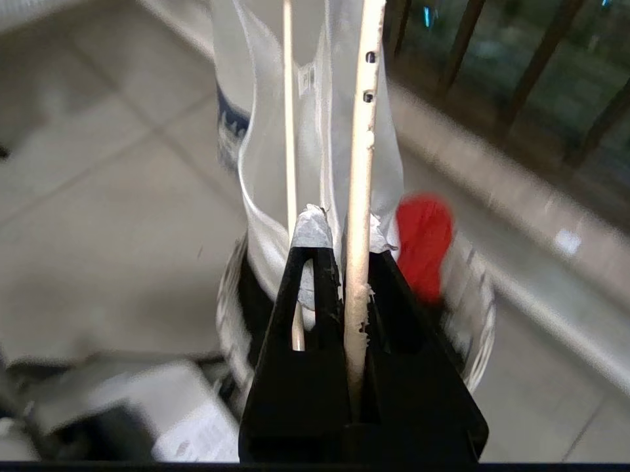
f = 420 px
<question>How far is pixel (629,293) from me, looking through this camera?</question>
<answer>24.2in</answer>
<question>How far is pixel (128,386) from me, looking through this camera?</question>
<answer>23.0in</answer>
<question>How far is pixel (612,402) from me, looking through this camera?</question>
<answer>29.4in</answer>
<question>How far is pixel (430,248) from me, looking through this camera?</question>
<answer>22.2in</answer>
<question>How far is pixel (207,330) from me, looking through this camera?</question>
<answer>33.8in</answer>
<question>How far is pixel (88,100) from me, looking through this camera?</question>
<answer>45.0in</answer>
